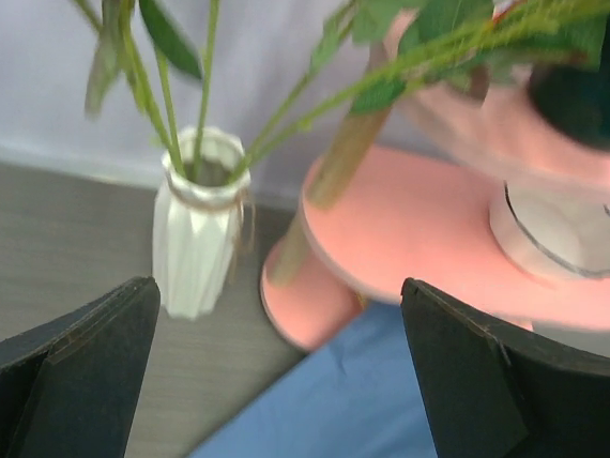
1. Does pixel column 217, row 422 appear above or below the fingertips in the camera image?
below
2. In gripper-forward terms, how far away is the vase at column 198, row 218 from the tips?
14.6 cm
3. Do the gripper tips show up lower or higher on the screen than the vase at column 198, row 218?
lower
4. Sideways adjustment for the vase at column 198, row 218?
6.8 cm to the left
